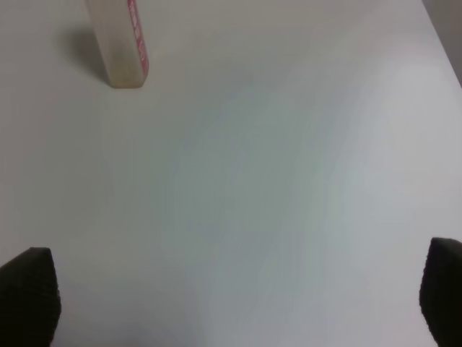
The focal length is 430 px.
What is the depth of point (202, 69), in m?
0.517
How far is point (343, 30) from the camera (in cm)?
56.5
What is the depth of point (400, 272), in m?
0.354
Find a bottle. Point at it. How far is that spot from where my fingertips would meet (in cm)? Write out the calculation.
Where the fingertips would meet: at (246, 288), depth ≈ 12.0 cm
Bottle: at (119, 43), depth ≈ 44.9 cm
Ahead = object depth - fingertip depth = 44.9 - 12.0 = 32.9 cm
Right of the fingertips ≈ -11.7 cm
Down from the fingertips ≈ -16.6 cm
Straight-line distance = √(ahead² + right² + down²) = √(32.9² + (-11.7)² + (-16.6)²) = 38.7 cm
